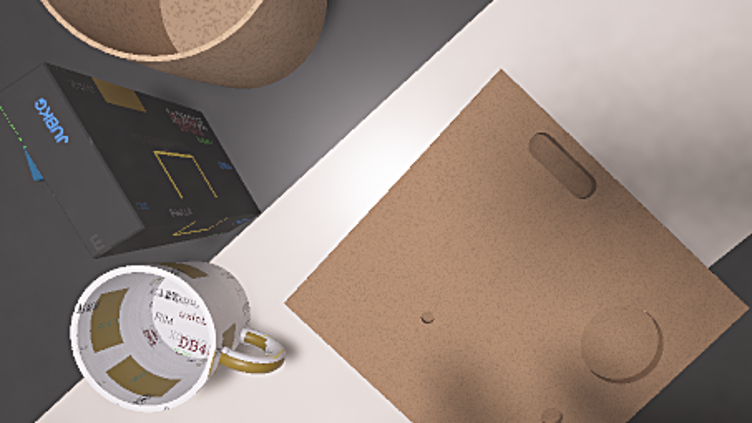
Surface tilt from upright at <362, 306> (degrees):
90
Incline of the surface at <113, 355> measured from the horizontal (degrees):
85
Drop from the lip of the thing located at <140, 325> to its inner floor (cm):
6.9
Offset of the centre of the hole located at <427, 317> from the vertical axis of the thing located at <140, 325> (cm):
14.9
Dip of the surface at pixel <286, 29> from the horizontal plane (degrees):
87
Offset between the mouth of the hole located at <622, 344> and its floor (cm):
0.9
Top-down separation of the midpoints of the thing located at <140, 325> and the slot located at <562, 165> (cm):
24.1
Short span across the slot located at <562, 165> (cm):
1.5
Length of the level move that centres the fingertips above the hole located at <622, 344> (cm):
11.1
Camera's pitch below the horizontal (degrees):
83
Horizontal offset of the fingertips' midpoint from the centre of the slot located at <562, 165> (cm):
10.8
